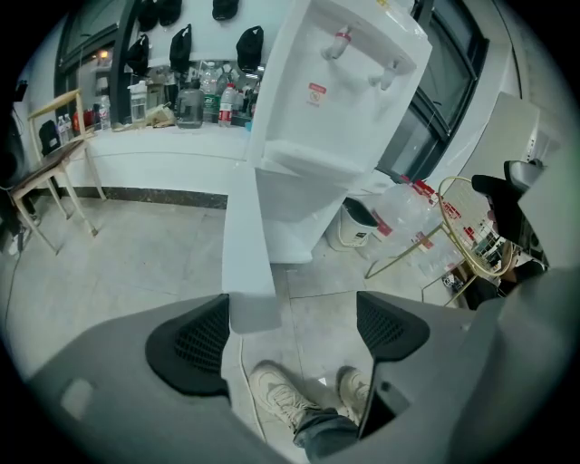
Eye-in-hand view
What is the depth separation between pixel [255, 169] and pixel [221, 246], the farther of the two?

Approximately 28.7 cm

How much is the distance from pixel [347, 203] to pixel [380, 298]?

Approximately 79.9 cm

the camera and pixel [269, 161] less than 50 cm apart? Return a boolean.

True

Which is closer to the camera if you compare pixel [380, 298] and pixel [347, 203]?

Pixel [380, 298]

